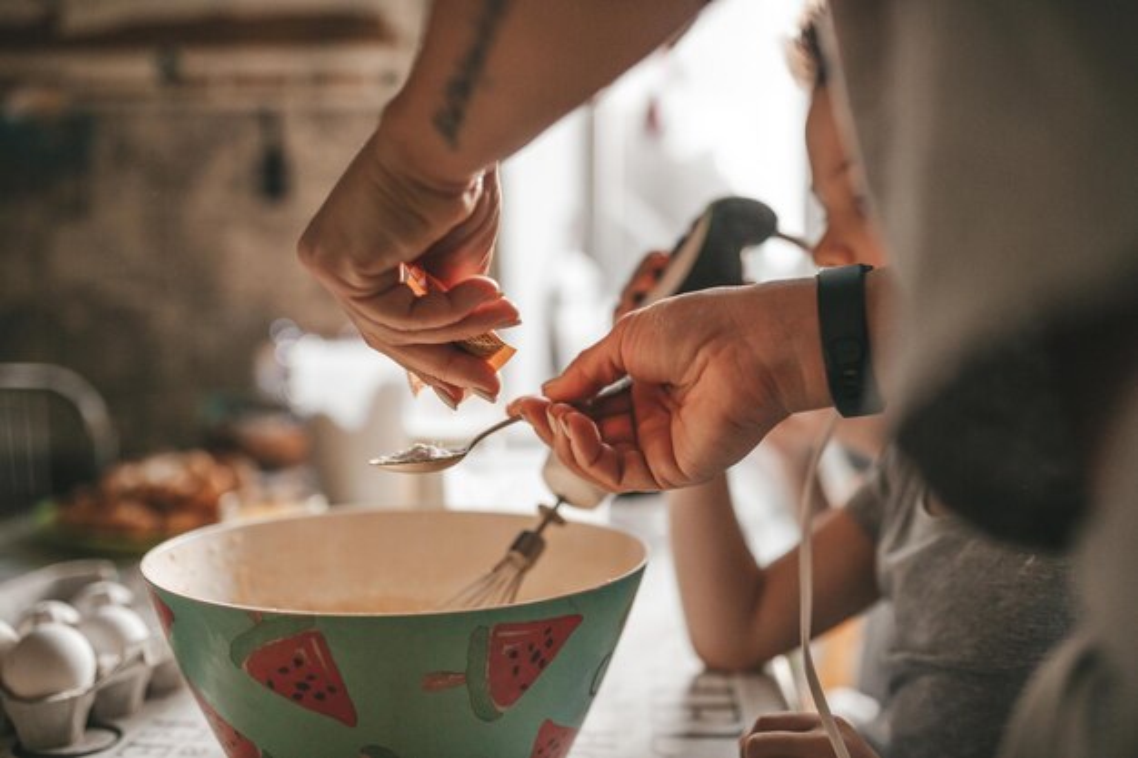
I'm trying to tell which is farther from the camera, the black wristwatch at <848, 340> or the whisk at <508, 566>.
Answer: The whisk
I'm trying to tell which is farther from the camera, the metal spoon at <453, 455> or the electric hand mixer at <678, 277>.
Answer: The electric hand mixer
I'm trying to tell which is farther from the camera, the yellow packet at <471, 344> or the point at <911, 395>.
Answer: The yellow packet at <471, 344>
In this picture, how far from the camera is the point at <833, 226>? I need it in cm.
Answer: 105.3 centimeters
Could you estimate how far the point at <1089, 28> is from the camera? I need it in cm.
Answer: 56.2 centimeters
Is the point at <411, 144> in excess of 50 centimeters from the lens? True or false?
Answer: True
